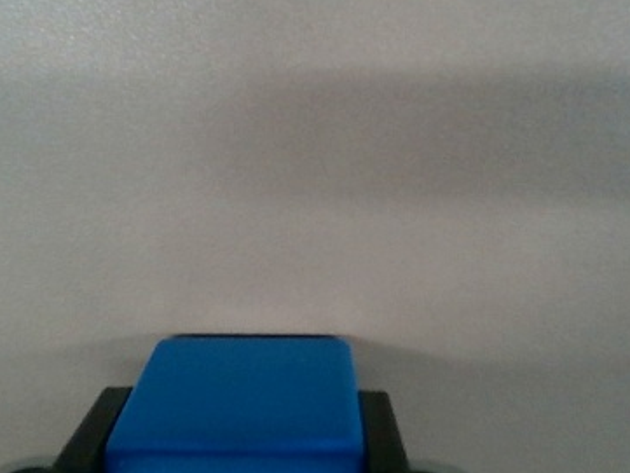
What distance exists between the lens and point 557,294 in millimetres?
169

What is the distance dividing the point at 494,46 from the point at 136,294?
106 millimetres

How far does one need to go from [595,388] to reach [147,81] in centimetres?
13.5

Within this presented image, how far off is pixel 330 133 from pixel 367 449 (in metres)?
0.071

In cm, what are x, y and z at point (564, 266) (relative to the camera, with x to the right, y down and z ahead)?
(6.1, 0.7, 16.7)

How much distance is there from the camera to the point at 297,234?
0.167 metres

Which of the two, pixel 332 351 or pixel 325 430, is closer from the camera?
pixel 325 430

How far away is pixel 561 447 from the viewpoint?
18.0cm

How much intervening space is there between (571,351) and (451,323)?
0.101 ft

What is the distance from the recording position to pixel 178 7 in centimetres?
15.3

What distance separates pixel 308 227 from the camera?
0.166 m

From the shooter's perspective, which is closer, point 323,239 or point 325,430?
point 325,430

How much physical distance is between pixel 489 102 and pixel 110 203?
0.095 metres

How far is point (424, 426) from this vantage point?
18.0cm

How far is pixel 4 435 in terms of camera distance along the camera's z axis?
0.184 metres

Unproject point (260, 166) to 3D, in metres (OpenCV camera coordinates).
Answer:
(-0.013, -0.017, 0.162)

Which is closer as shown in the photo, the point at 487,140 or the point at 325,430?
the point at 325,430

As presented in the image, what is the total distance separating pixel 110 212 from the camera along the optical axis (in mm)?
166

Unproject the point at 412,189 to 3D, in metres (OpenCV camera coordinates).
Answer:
(0.023, -0.012, 0.163)

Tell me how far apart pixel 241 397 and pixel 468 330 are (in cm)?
6.1

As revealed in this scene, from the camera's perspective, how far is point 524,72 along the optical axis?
6.09 inches
